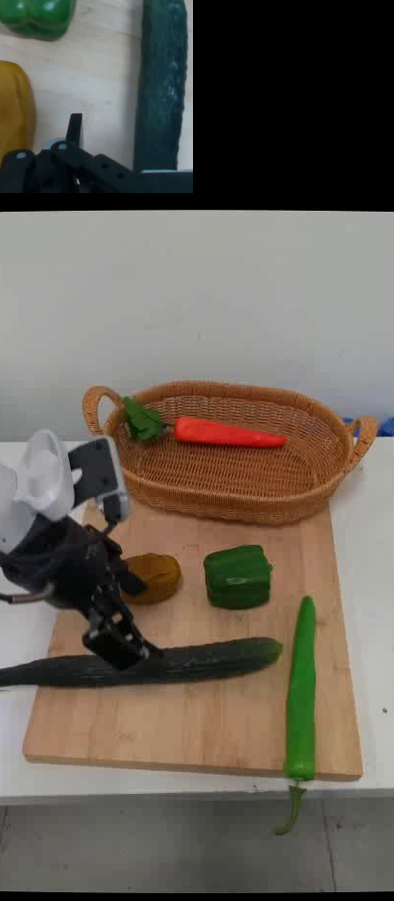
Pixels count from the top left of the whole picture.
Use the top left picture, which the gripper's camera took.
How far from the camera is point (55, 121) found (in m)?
0.284

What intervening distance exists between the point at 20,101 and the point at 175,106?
0.387 ft

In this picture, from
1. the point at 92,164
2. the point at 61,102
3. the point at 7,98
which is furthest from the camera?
the point at 61,102

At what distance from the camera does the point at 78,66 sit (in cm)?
29.6

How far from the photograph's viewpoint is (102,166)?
11.7 cm

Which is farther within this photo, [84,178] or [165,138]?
[165,138]

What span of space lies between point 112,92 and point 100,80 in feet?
0.052

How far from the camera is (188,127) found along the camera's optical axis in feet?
0.938

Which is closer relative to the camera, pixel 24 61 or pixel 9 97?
pixel 9 97

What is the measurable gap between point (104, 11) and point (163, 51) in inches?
3.45

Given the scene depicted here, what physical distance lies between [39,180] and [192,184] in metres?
0.061

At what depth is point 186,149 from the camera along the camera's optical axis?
0.281m

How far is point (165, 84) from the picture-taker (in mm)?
246

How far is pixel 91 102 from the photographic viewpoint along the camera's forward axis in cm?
28.9

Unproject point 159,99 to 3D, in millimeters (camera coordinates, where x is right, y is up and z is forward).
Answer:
(50, -2, 244)

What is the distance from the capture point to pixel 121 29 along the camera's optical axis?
1.001ft

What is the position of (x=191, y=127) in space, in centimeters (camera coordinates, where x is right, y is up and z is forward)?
(8.6, -2.8, 28.6)
